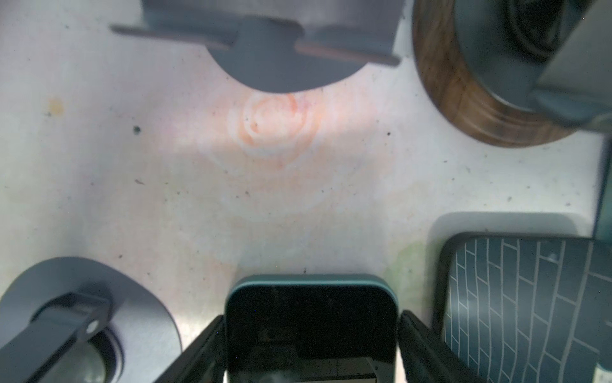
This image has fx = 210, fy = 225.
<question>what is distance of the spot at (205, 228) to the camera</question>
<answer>0.094 metres</answer>
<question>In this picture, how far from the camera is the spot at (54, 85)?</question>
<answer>0.087 metres</answer>
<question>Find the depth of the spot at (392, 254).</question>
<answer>0.098 metres</answer>
